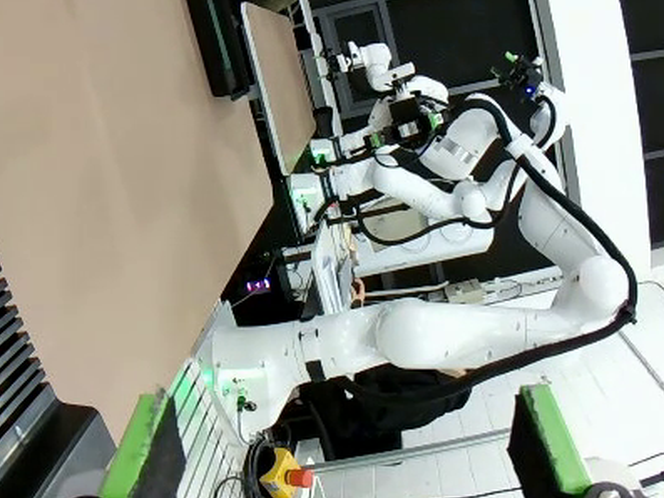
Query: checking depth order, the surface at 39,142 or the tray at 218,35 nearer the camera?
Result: The surface at 39,142, I think.
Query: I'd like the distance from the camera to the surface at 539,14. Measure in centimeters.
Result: The surface at 539,14 sits about 437.4 cm away.
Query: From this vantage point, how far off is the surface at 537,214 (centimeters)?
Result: Depth: 102.9 cm.
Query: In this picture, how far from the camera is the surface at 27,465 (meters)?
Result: 0.255 m.
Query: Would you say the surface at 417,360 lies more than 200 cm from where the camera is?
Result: Nope
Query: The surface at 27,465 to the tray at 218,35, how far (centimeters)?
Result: I'd say 71.1 cm.
